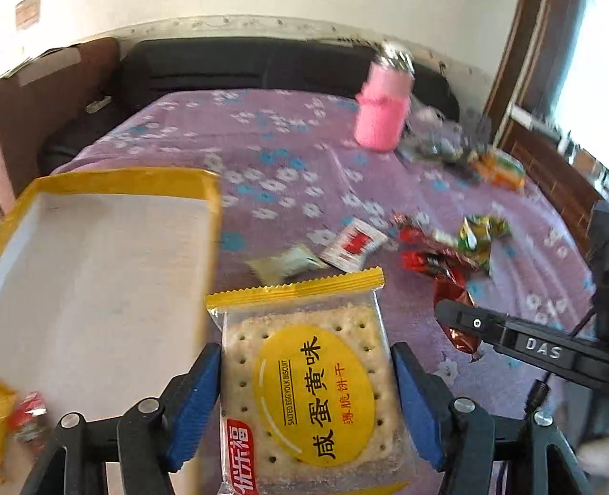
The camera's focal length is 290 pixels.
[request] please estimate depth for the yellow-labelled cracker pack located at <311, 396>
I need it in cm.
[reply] 9.1 centimetres.
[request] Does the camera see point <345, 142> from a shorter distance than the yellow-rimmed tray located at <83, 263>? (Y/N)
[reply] N
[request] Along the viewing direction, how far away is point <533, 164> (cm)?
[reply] About 95.7 centimetres from the camera.
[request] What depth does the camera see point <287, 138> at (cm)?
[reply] Looks like 44.6 centimetres.
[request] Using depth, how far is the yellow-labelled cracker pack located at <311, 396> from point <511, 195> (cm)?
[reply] Best guess: 54.6 centimetres.
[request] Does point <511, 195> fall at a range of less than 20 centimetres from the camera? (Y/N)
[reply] N
